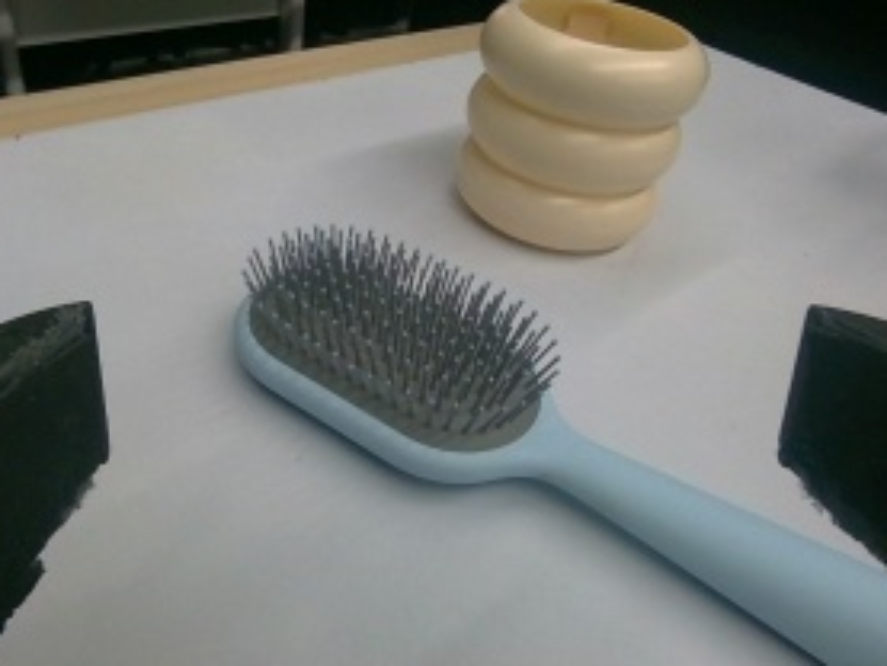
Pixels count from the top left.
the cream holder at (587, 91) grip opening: 4 in
